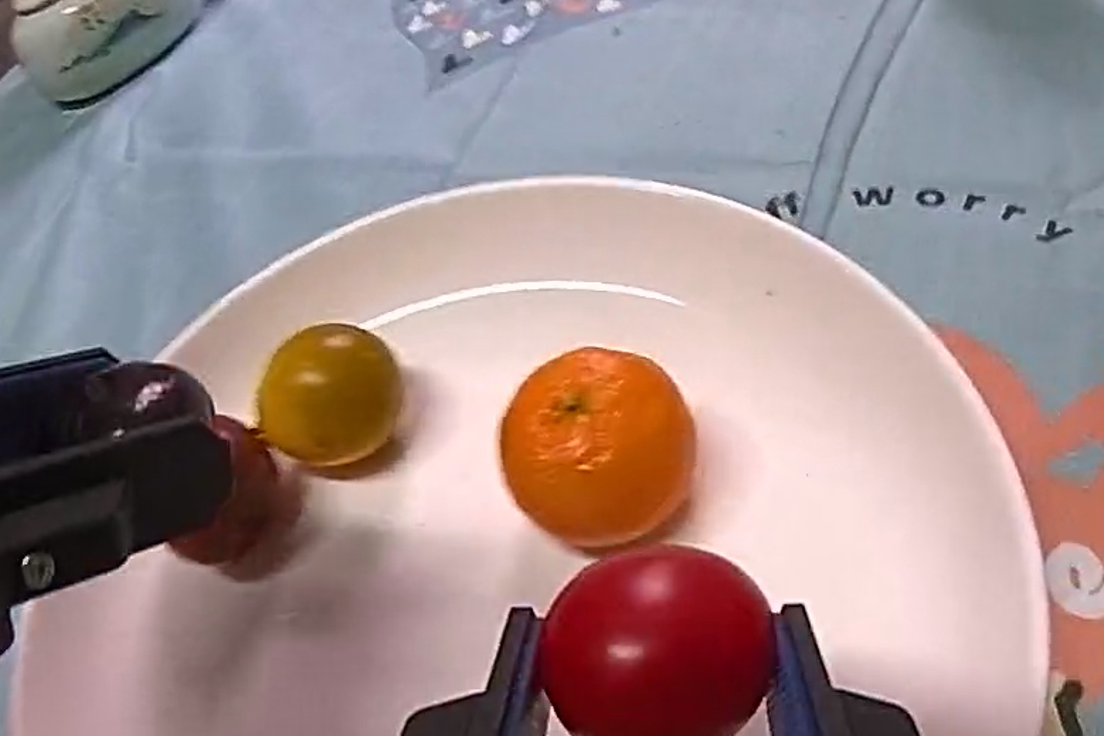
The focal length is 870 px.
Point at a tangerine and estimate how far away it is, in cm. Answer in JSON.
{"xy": [600, 437], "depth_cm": 18.7}
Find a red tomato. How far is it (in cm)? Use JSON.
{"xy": [655, 641], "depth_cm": 10.5}
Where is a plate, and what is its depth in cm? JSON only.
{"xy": [182, 705], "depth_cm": 20.0}
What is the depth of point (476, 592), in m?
0.211
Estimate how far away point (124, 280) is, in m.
0.317
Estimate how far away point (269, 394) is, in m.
0.215
